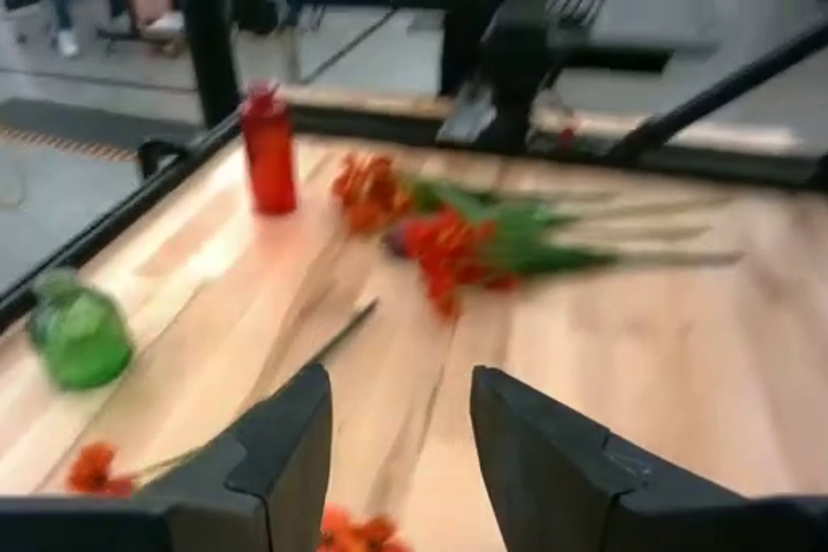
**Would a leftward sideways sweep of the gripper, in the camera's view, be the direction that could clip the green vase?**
yes

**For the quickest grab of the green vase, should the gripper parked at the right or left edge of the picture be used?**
left

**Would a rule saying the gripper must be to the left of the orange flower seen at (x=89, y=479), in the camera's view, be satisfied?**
no

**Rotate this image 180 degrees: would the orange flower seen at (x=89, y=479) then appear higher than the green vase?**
yes

